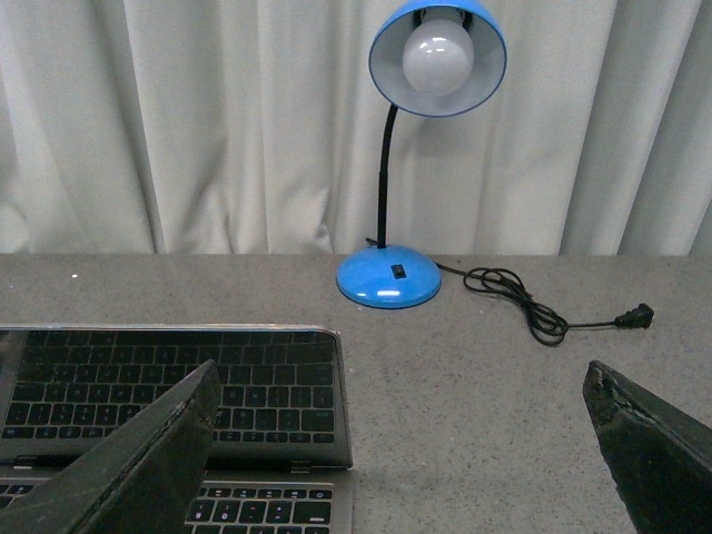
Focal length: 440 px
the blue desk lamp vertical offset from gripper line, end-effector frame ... 0.045 m up
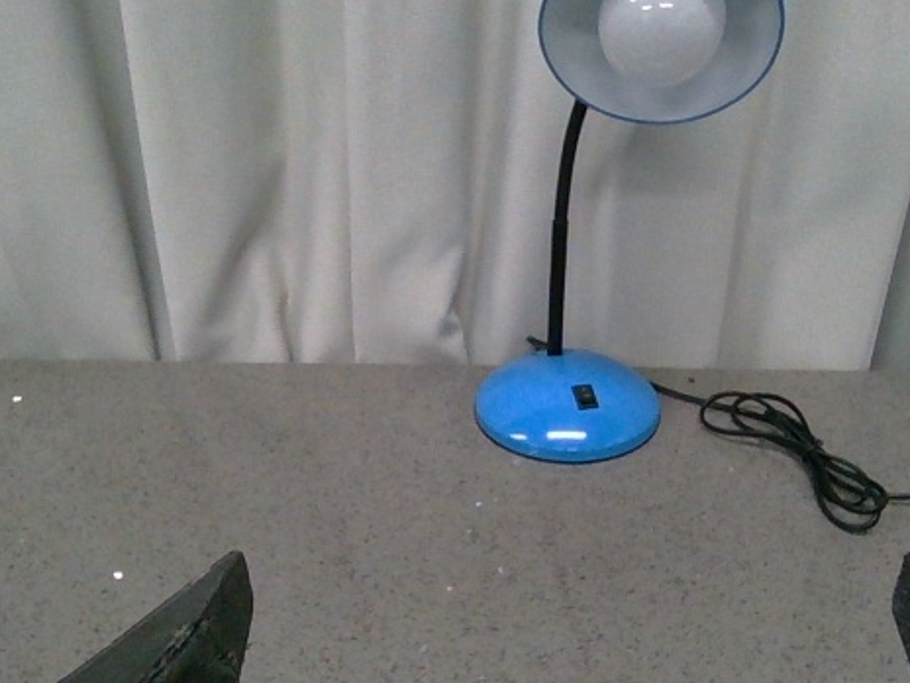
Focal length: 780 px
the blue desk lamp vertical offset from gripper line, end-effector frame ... 0.045 m up
